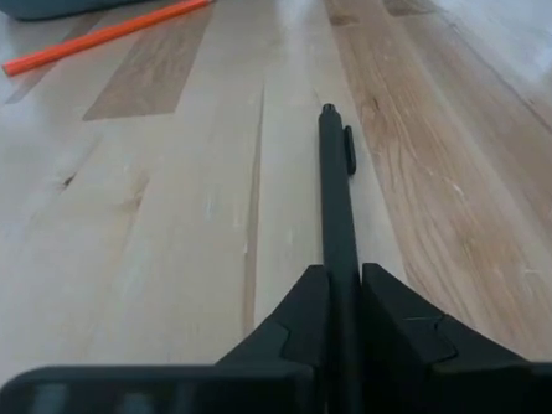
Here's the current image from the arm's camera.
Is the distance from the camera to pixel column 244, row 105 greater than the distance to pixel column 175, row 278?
Yes

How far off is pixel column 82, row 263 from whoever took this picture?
I'd estimate 13.1 cm.

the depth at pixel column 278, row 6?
Somewhere near 29.2 cm.

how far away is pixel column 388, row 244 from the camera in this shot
Depth: 12.2 cm.

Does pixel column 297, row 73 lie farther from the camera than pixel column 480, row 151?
Yes

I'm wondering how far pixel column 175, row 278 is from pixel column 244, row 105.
Looks like 10.0 cm.

